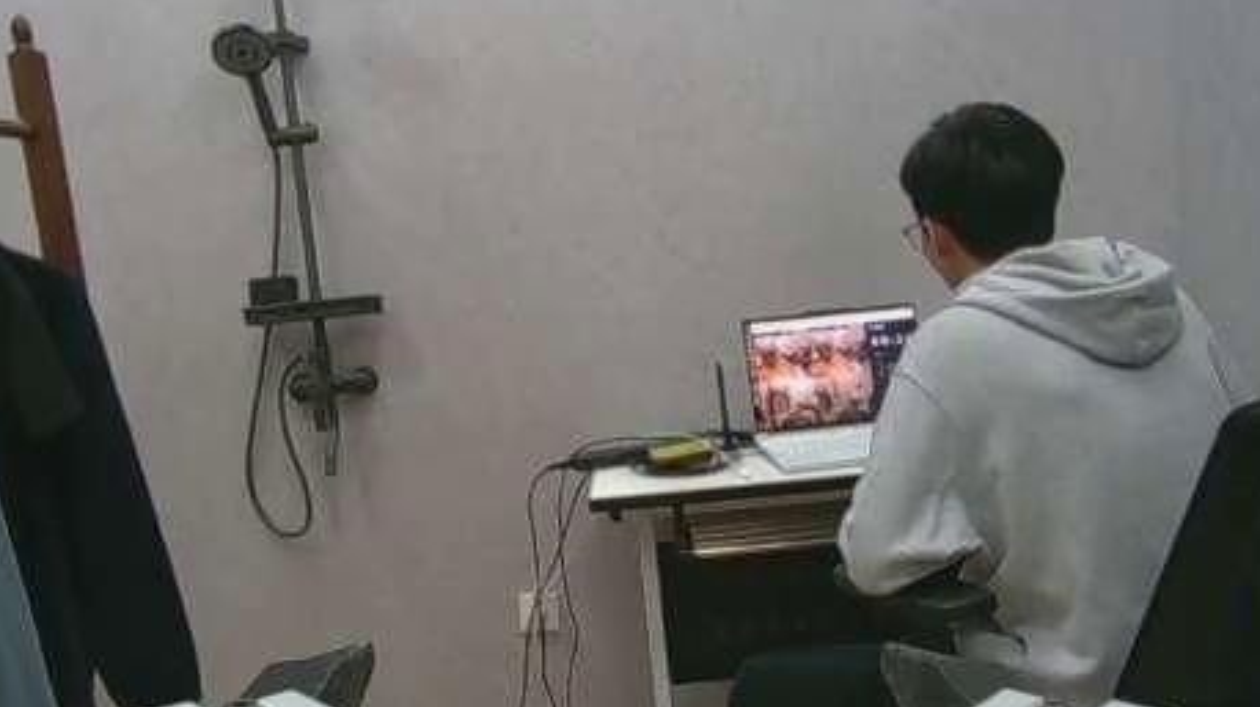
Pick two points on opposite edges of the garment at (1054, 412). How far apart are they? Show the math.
True size ≈ 43.1 cm
Edge pixels: (982, 581), (1127, 245)
Size in the image = √((1127 - 982)² + (581 - 245)²) = 366 px
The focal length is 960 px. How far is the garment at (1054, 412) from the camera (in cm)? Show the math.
Depth = focal length · true size / size in the image = 960 · 43.1 / 366 = 113.0 cm
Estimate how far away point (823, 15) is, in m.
1.99
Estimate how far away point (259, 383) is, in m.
2.06
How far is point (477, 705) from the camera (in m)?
2.12
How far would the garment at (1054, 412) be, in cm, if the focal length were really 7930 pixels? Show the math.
Depth = focal length · true size / size in the image = 7930 · 43.1 / 366 = 933.8 cm
